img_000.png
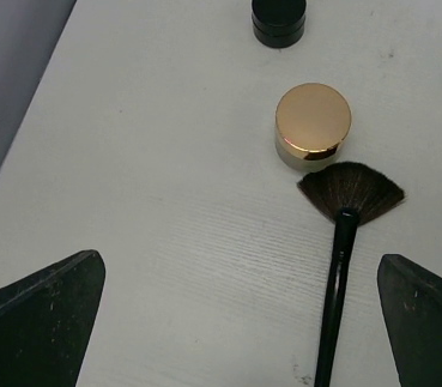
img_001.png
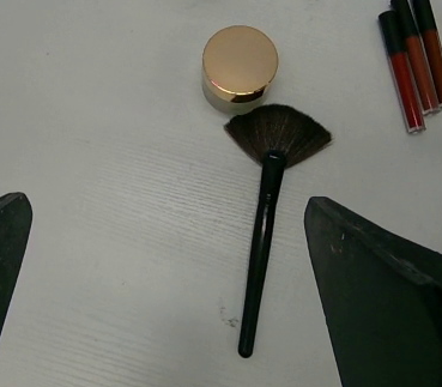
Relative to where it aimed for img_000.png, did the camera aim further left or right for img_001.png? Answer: Right
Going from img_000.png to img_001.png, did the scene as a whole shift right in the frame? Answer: No
